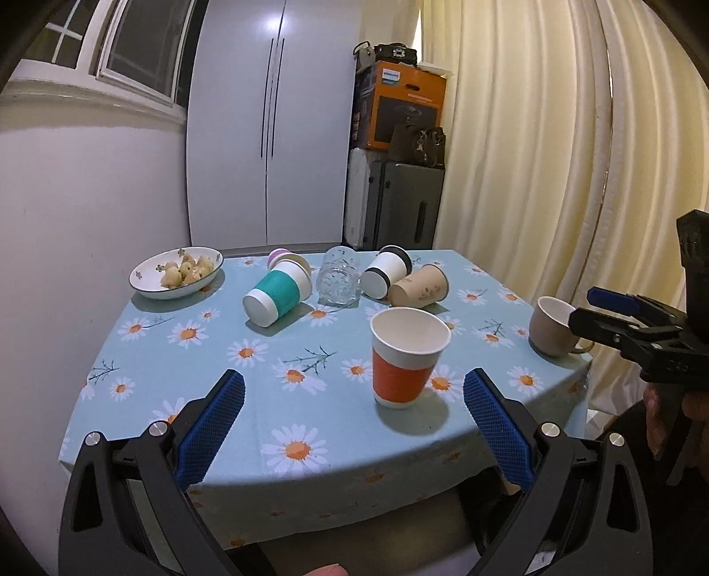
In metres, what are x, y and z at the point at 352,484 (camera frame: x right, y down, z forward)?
(-0.004, 0.189, 0.229)

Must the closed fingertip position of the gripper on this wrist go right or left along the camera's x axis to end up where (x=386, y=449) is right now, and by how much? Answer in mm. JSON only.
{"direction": "right", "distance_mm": 28}

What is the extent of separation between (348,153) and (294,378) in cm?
158.8

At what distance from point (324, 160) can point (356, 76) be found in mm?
608

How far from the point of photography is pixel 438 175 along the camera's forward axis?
124.4 cm

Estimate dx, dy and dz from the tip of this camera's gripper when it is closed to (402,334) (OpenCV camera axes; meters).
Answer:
(0.048, 0.005, 0.150)

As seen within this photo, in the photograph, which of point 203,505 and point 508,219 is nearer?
point 203,505

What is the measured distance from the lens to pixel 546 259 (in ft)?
2.797

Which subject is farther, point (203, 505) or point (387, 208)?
point (387, 208)

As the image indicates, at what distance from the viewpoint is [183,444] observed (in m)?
0.061

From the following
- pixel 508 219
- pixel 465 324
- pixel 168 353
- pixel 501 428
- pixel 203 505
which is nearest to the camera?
pixel 501 428

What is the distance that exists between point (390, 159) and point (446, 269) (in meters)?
0.931

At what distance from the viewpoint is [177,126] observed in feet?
3.427

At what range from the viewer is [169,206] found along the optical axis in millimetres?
1126

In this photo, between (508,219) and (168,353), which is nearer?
(168,353)

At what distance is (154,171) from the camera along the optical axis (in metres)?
0.891

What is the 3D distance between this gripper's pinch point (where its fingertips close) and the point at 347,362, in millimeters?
209

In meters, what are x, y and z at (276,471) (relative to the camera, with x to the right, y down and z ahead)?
(-0.070, 0.153, 0.197)

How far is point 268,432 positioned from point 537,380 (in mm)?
351

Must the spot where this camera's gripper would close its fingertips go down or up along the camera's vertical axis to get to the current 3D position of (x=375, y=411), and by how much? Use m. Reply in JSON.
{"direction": "down", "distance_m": 0.086}

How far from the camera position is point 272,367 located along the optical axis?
1.022 ft

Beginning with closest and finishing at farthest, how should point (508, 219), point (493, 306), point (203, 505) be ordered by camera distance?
point (203, 505) → point (493, 306) → point (508, 219)

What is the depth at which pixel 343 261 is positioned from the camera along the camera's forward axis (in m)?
0.445

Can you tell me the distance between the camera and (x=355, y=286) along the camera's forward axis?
0.447 metres

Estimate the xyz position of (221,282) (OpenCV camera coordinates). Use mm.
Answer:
(-259, -28, 480)

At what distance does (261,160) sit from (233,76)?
588 millimetres

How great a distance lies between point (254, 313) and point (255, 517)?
0.890 feet
